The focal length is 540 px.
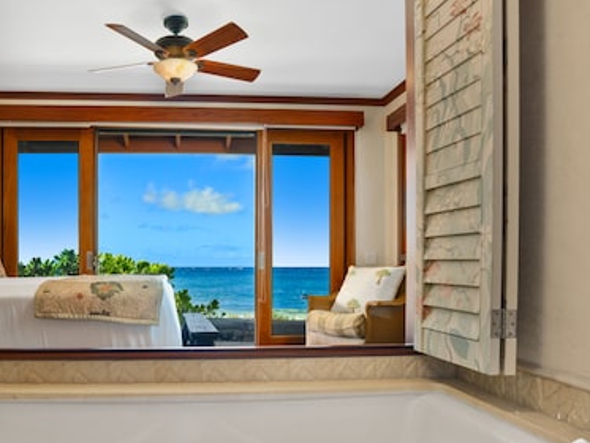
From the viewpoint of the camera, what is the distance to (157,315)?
8.70ft

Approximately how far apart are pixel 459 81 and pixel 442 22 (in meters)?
0.22

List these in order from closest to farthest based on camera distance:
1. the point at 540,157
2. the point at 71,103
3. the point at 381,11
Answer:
the point at 540,157
the point at 381,11
the point at 71,103

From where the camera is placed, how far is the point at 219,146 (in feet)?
18.8

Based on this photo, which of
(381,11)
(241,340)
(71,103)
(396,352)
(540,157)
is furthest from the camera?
(241,340)

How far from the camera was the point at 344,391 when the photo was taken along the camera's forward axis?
162cm

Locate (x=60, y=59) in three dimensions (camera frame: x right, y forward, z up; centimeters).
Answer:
(-184, 411, 128)

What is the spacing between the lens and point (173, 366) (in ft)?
5.34

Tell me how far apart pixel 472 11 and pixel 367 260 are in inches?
162

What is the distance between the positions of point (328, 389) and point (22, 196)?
4467 millimetres

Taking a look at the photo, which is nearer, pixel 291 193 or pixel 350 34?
pixel 350 34

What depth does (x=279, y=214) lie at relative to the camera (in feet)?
17.8

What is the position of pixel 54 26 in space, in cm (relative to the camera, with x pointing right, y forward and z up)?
(-163, 355, 133)

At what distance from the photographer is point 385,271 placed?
13.9ft

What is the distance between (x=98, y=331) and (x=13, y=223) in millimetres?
2971

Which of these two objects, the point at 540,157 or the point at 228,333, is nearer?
the point at 540,157

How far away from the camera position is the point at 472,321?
1.46 metres

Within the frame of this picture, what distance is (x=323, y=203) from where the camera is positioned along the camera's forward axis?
5568 millimetres

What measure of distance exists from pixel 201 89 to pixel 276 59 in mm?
929

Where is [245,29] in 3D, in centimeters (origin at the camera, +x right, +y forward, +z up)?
(-36, 382, 133)

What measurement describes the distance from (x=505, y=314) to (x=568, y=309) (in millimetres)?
131

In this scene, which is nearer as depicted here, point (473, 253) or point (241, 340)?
point (473, 253)

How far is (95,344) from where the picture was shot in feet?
8.40
